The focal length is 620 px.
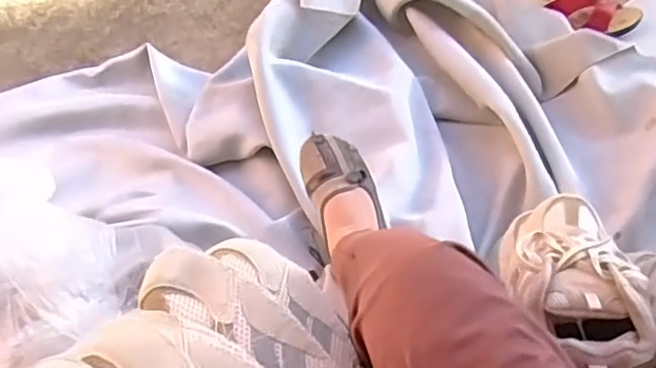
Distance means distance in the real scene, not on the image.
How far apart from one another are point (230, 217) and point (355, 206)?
23.0 centimetres

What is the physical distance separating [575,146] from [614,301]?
40.9cm

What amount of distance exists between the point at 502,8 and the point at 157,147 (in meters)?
0.662

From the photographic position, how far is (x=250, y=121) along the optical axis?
971 mm

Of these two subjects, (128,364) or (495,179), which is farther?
(495,179)

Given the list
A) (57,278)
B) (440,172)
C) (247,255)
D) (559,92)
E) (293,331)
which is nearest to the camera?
(293,331)

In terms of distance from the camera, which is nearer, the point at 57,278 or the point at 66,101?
the point at 57,278

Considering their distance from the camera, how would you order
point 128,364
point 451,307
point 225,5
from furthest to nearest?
point 225,5 > point 451,307 > point 128,364

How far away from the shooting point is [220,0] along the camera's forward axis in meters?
1.324

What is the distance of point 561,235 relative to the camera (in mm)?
647

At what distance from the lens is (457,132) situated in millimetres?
1008

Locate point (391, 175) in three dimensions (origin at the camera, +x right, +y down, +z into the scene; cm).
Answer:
(9.2, -1.2, 89.1)

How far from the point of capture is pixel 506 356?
0.345 m

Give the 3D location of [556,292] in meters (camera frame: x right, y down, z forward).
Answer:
(0.214, 0.102, 0.574)

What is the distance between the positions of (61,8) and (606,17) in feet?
3.598

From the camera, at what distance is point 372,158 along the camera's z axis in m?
0.906

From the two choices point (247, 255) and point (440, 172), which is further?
point (440, 172)

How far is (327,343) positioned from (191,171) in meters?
0.572

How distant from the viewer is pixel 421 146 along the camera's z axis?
3.098ft

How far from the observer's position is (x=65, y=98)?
1141mm

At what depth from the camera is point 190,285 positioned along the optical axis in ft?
1.443

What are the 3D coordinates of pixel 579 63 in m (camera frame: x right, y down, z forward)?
(0.406, -0.193, 1.004)

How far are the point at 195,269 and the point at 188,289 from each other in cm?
1.6
